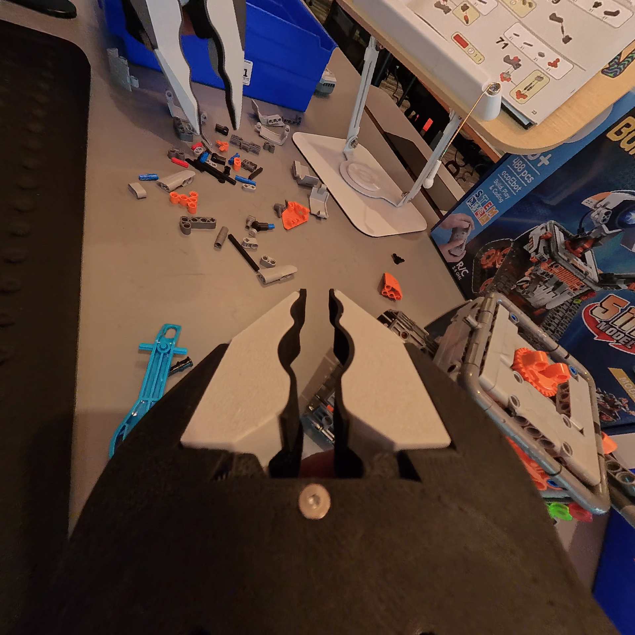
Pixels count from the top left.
How far back from the lens is the blue bin near [285, 62]? Roughly is fine.
approx. 40 centimeters

In this picture, how far from the camera is the printed box near [549, 240]? Roughly is fine.
approx. 30 centimeters

Between the printed box near [549, 240] and the point at [20, 577], how far is it? Roughly is fine.
approx. 46 centimeters

Which one is deeper in the image, the point at [133, 284] or the grey wedge panel near [277, 274]?
the grey wedge panel near [277, 274]

Next: depth of the point at [203, 58] minus depth of the point at [226, 289]. Roughly is fine.
approx. 13 centimeters

Estimate how far from the lens the point at [20, 577] is. Roughly is fine.
approx. 11 centimeters

